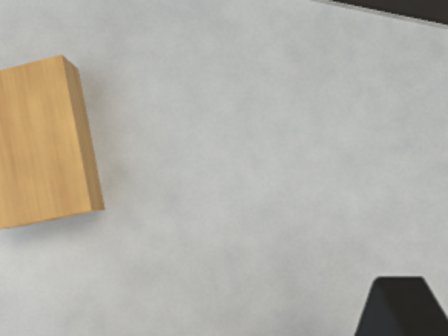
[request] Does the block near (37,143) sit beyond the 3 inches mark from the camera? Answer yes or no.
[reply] Yes
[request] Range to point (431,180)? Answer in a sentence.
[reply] Point (431,180) is at a depth of 6.1 inches.
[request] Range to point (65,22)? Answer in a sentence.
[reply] The z-distance from the camera to point (65,22) is 6.3 inches.
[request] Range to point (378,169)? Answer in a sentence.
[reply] The camera is separated from point (378,169) by 6.1 inches.
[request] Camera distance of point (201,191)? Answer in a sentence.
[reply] The camera's distance to point (201,191) comes out to 6.1 inches.
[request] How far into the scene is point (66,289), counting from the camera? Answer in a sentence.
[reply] From where the picture was taken, point (66,289) is about 6.0 inches away.
